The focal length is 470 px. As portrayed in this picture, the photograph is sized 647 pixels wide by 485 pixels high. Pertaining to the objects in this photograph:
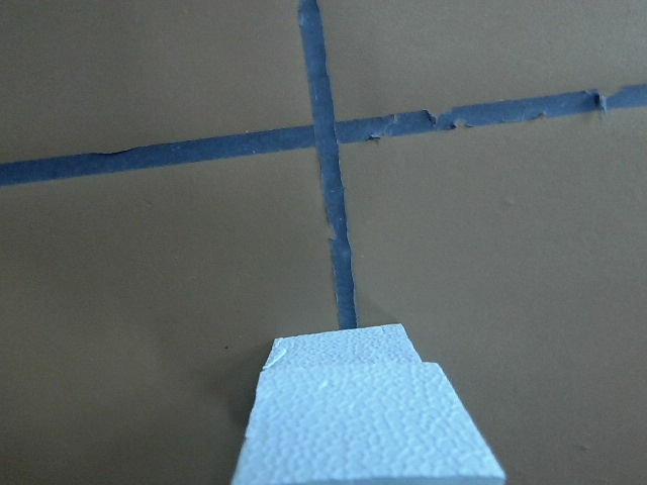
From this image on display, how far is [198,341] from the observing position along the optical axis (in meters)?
0.22

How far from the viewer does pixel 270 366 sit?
0.18m

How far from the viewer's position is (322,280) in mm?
219

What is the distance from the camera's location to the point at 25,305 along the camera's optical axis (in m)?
0.21

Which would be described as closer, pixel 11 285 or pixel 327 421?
pixel 327 421

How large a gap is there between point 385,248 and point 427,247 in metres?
0.02

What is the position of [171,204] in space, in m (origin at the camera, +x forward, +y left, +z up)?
(0.213, 0.069, 0.018)

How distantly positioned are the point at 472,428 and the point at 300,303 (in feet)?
0.37

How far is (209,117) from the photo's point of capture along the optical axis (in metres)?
0.21

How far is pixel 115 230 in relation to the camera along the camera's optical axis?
21.4 centimetres

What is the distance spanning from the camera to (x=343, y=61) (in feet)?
0.69

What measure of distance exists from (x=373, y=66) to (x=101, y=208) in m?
0.14

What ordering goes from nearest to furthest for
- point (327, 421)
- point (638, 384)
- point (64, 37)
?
point (327, 421) → point (64, 37) → point (638, 384)

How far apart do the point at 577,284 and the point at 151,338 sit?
20.3cm

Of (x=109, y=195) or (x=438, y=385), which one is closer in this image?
(x=438, y=385)

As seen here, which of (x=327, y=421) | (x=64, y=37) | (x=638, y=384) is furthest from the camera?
(x=638, y=384)

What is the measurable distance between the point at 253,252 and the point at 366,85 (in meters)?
0.09

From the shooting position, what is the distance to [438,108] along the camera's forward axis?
21.4cm

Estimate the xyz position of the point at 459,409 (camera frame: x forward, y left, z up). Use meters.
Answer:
(0.128, -0.037, -0.045)

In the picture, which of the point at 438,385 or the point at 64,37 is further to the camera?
the point at 64,37

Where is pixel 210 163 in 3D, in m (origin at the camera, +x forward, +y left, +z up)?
(0.212, 0.051, 0.037)

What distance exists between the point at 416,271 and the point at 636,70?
5.39 inches

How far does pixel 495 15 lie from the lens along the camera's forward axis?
0.692ft
